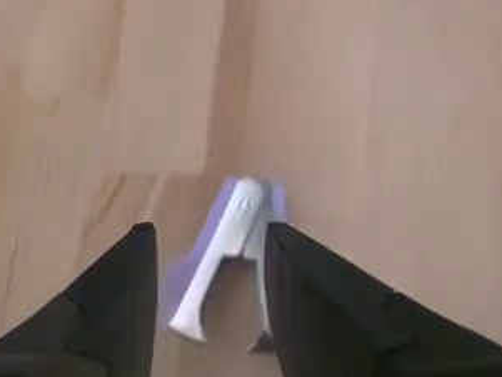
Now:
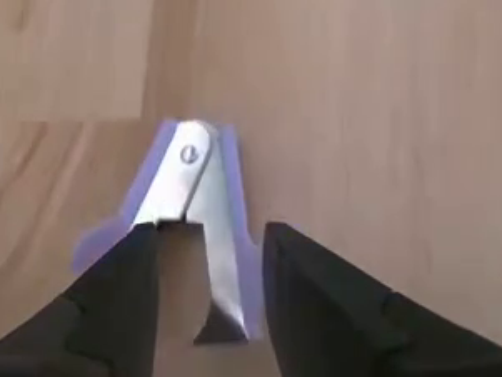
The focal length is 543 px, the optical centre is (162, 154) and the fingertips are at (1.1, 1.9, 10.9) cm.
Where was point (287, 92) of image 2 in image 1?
[325, 157]
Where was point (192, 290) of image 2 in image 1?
[247, 310]
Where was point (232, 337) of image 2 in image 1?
[271, 345]
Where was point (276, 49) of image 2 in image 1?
[316, 122]
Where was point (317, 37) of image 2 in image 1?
[349, 114]
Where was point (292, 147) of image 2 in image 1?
[329, 201]
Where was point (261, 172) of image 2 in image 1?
[305, 221]
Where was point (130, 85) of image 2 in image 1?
[196, 147]
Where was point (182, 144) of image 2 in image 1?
[240, 197]
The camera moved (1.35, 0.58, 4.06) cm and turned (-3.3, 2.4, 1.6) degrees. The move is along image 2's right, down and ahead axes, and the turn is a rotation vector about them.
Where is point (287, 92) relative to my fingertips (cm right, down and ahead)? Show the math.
In image 1: (325, 157)
Lens distortion: small
With the camera's turn undone = (325, 157) rotated by (3.3, -2.4, -1.6) degrees = (300, 122)
Parallax in y = 122 - 92 = 30 px
Pixels from centre = 122 - 154 = -32 px
Depth = (focal length · move down - pixels from centre · move ahead) / parallax = (543 · 0.58 - (-32) · 4.06) / 30 = (314.94 - (-129.92)) / 30 = 444.86 / 30 = 14.8 cm
Right of the camera = (x - centre x) · depth / focal length = (287 - 162) · 14.8 / 543 = 3.4 cm
Down from the camera = (y - centre y) · depth / focal length = (92 - 154) · 14.8 / 543 = -1.7 cm
From the fingertips = (right, down, depth) - fingertips = (3.4, -1.7, 14.8) - (1.1, 1.9, 10.9) = (2.3, -3.6, 3.9) cm
Between the fingers? no
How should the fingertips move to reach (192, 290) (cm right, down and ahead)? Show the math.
In image 1: (247, 310)
Lens distortion: small
With the camera's turn undone = (247, 310) rotated by (3.3, -2.4, -1.6) degrees = (227, 274)
Parallax in x = 227 - 192 = 35 px
Pixels from centre = 227 - 162 = 65 px
Depth = (focal length · move right - pixels from centre · move ahead) / parallax = (543 · 1.35 - 65 · 4.06) / 35 = (733.05 - 263.9) / 35 = 469.15 / 35 = 13.4 cm
Right of the camera = (x - centre x) · depth / focal length = (192 - 162) · 13.4 / 543 = 0.7 cm
Down from the camera = (y - centre y) · depth / focal length = (290 - 154) · 13.4 / 543 = 3.4 cm
From the fingertips = (right, down, depth) - fingertips = (0.7, 3.4, 13.4) - (1.1, 1.9, 10.9) = (-0.4, 1.5, 2.5) cm
Between the fingers? no
